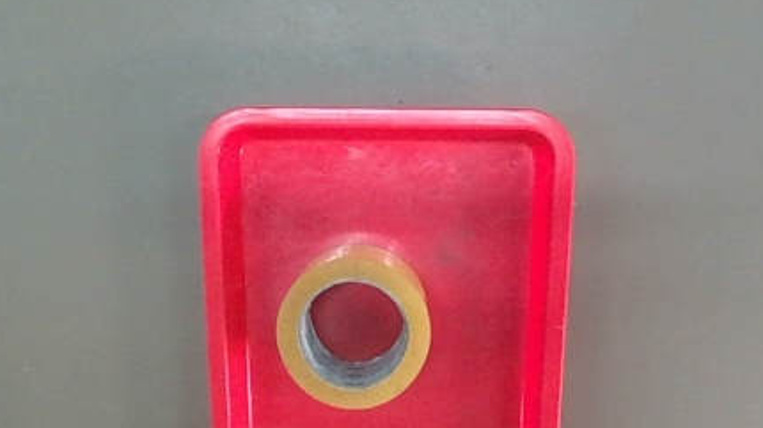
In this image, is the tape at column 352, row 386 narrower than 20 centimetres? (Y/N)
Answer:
Y.
